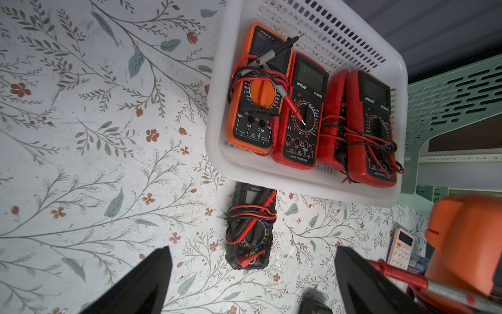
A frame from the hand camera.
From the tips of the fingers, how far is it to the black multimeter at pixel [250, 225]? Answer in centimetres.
16.2 centimetres

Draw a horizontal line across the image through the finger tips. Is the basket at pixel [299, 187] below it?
no

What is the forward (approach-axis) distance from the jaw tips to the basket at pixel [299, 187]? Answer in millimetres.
112 millimetres

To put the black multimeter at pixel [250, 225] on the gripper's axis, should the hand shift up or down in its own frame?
down

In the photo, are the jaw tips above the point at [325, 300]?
yes

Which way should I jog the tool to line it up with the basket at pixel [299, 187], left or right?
right

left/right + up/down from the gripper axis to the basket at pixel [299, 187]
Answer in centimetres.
5.8 centimetres to the right, 3.8 centimetres down

